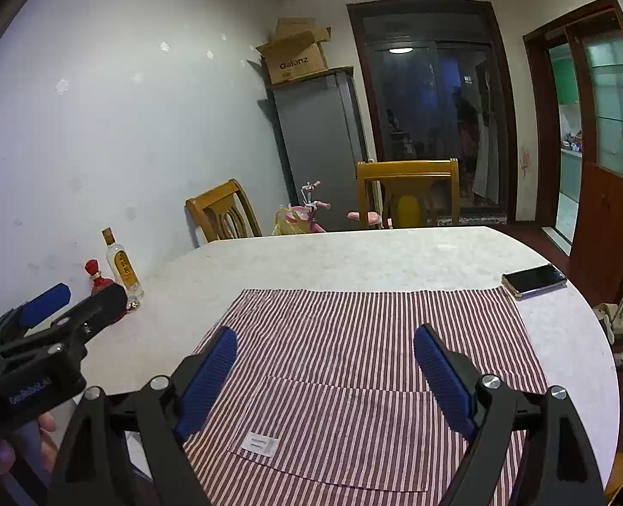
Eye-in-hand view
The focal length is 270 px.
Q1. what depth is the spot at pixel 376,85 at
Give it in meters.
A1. Estimated at 2.157 meters.

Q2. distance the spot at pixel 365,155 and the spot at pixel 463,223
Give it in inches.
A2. Around 51.6 inches.

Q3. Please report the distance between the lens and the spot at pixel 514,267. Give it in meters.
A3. I'd estimate 0.484 meters.

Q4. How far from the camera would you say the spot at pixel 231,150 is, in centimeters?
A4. Close to 141.4 centimeters.

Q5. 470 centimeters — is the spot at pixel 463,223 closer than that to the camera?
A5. yes

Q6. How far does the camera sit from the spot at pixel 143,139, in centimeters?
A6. That's 83.3 centimeters.

